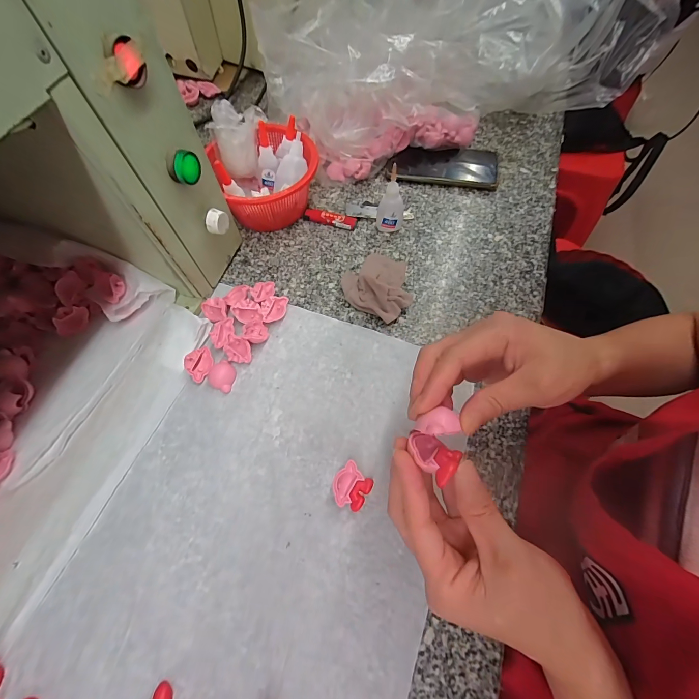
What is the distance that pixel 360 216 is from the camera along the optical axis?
0.462 meters

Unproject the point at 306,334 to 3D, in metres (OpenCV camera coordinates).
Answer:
(-0.051, -0.018, 0.385)

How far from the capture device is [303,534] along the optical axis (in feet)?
0.962

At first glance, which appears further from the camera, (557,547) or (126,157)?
(557,547)

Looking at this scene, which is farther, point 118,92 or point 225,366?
point 225,366

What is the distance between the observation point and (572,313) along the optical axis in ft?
2.022

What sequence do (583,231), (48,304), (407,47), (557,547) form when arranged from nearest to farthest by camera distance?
(557,547) < (48,304) < (407,47) < (583,231)

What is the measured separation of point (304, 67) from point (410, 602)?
61.7cm

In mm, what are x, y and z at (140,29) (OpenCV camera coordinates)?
(-151, -231, 238)

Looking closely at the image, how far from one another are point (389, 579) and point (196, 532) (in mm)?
175

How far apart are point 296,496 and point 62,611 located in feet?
0.678

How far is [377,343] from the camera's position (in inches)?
14.82

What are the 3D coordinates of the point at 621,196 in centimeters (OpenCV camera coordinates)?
(80.1, -45.0, 97.2)

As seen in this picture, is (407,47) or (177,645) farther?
(407,47)

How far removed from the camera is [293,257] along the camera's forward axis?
0.439m

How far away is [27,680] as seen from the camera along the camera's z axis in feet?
0.839

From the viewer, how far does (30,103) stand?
191 millimetres

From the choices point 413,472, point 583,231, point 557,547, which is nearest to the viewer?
point 413,472

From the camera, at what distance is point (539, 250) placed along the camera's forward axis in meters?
0.437

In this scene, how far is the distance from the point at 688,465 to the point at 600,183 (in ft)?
3.395

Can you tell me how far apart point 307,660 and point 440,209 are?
0.517 m

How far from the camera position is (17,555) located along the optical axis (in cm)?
27.9

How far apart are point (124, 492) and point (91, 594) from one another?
79mm
